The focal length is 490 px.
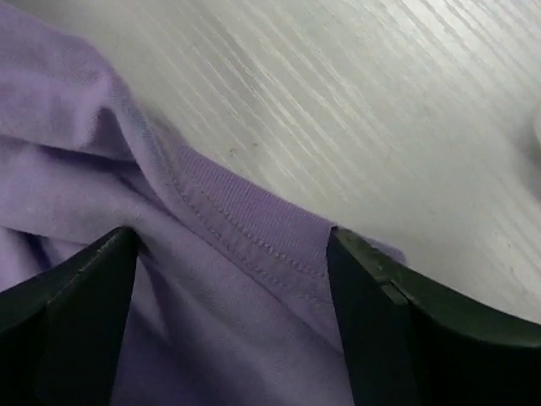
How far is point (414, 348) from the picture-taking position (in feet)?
0.269

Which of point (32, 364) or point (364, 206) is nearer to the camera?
point (32, 364)

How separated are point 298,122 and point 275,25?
1.30 inches

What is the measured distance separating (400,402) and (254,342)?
0.206 feet

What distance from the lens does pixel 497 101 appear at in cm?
14.2

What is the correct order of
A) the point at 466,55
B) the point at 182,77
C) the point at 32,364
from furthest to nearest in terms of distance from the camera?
1. the point at 182,77
2. the point at 466,55
3. the point at 32,364

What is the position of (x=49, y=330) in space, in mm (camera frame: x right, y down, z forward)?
(-39, 22, 83)

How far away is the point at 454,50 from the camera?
143mm

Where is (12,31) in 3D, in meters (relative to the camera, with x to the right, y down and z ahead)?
(-0.075, -0.050, 0.132)

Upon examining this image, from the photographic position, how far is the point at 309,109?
15.6 cm

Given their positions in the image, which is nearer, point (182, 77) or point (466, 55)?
point (466, 55)

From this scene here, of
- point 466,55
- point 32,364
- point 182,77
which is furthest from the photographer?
point 182,77

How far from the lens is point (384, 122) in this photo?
0.494 ft

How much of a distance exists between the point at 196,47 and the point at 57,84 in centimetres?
5.1

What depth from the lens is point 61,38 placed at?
0.133 m

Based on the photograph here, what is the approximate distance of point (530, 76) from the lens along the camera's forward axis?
0.455 feet

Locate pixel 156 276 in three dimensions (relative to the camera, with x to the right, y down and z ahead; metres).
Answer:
(-0.036, 0.023, 0.150)

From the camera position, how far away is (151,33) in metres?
0.168

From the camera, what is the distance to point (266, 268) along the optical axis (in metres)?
0.145

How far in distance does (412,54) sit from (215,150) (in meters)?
0.070

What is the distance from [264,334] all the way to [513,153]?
8.8 centimetres

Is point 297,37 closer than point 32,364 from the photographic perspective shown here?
No

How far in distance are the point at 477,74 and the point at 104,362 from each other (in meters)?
0.128
